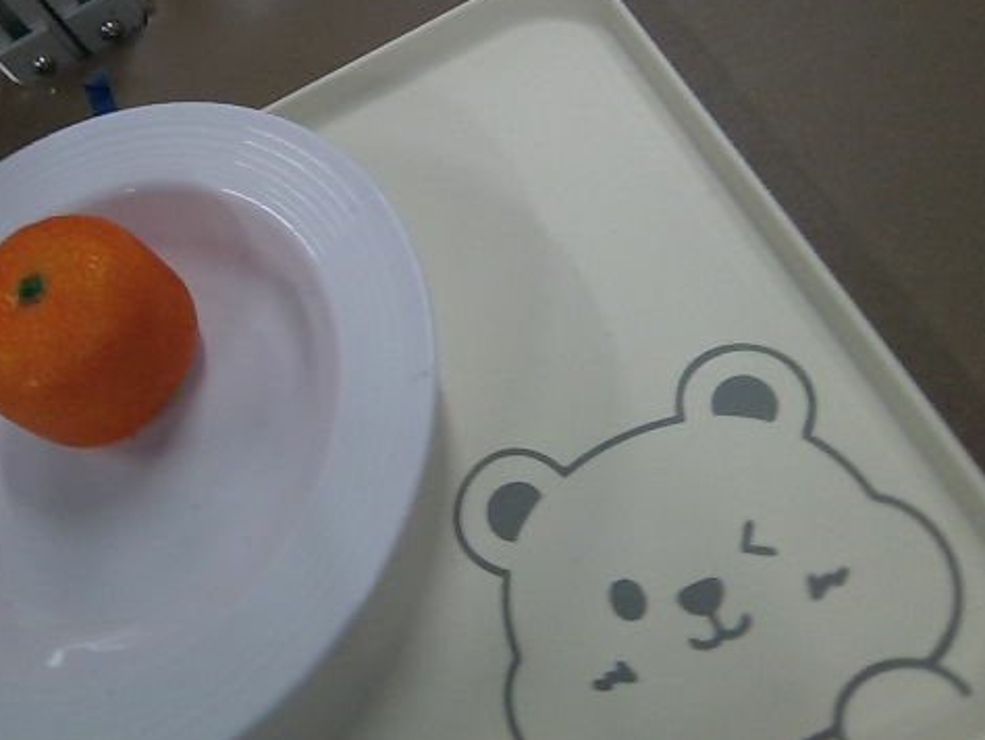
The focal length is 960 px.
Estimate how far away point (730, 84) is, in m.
0.314
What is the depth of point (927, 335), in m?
0.260
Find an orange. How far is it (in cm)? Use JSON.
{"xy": [80, 323], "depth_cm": 27.1}
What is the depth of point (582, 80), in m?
0.331
